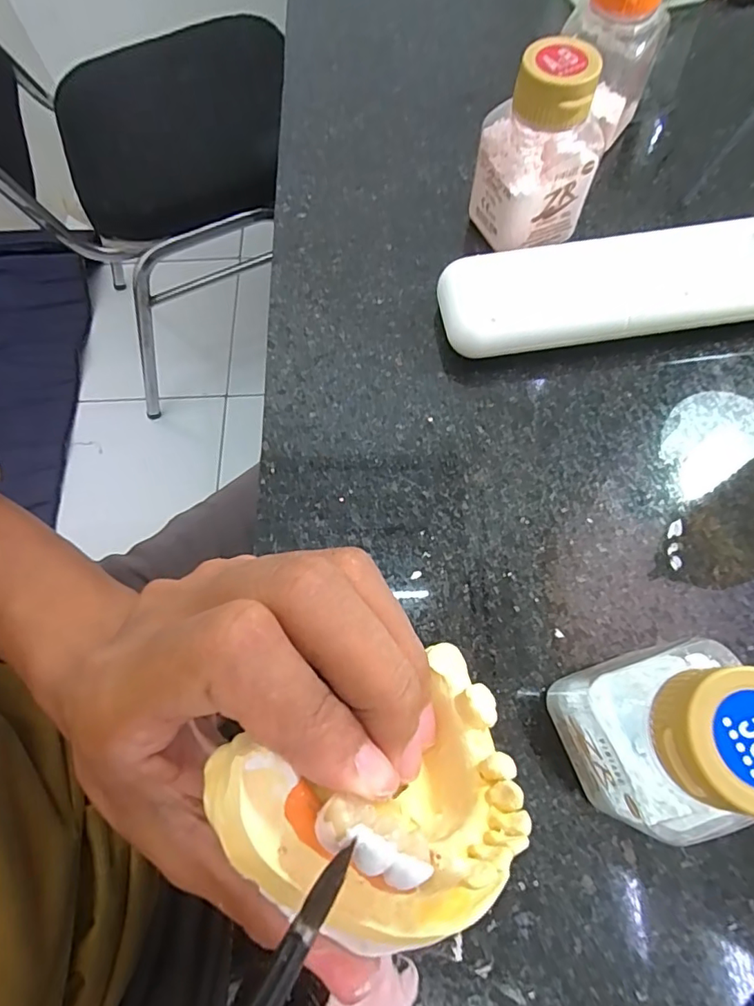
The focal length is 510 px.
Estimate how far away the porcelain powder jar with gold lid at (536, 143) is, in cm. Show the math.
Edges: (557, 35), (521, 249)
Actual span ~ 9.3 cm
Apparent span = sqrt((557 - 521)**2 + (249 - 35)**2) = 217 px
Distance = focal length * actual span / apparent span = 510 * 9.3 / 217 = 21.9 cm
